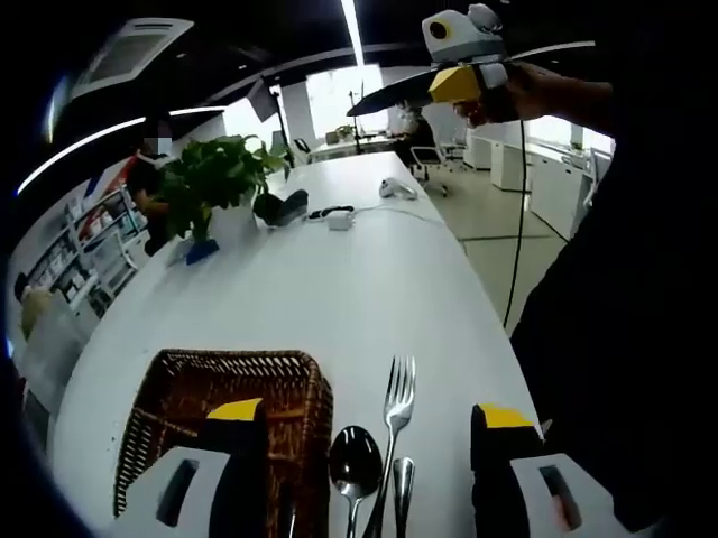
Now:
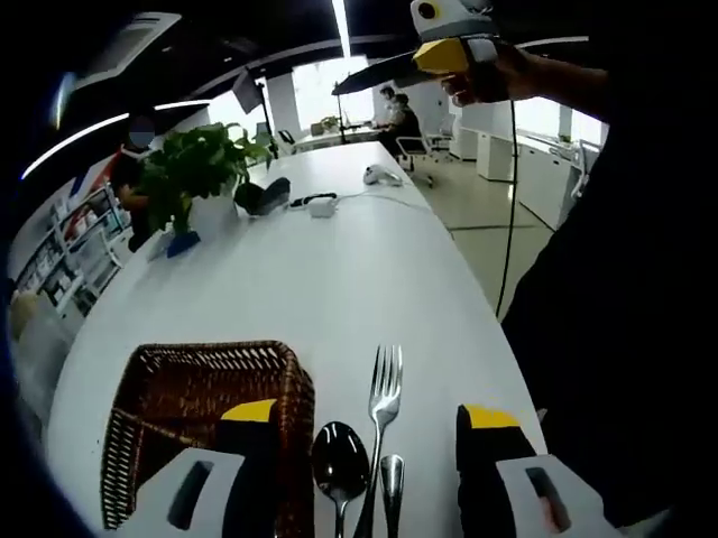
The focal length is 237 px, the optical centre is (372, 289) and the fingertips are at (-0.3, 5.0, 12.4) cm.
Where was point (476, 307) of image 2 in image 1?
[485, 320]
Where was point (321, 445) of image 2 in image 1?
[339, 446]
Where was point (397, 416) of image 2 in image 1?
[410, 421]
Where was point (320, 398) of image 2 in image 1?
[338, 404]
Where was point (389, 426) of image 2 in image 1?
[402, 431]
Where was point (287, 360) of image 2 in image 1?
[310, 369]
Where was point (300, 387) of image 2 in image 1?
[320, 393]
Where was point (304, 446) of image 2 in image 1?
[323, 448]
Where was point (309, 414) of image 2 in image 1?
[327, 418]
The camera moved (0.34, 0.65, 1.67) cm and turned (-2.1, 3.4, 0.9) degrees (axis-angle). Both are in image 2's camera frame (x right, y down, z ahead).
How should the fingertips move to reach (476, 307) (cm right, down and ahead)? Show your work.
Match in image 1: (485, 320)
Lens distortion: small
Corrected for the turn = (485, 320) rotated by (2.1, -3.4, -0.9) degrees = (468, 309)
Shift in x = 468 - 476 = -8 px, too small to triangulate
Depth ≈ 25.7 cm
Right of the camera ≈ 12.1 cm
Down from the camera ≈ 2.1 cm
From the fingertips = (right, down, depth) - fingertips = (12.1, 2.1, 25.7) - (-0.3, 5.0, 12.4) = (12.4, -2.9, 13.3) cm
Between the fingers? no
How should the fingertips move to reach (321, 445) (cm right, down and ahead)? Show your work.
Match in image 1: (339, 446)
Lens distortion: too large to triangulate
Depth ≈ 14.1 cm
Right of the camera ≈ -3.7 cm
Down from the camera ≈ 11.2 cm
From the fingertips = (right, down, depth) - fingertips = (-3.7, 11.2, 14.1) - (-0.3, 5.0, 12.4) = (-3.4, 6.2, 1.7) cm
Between the fingers? no
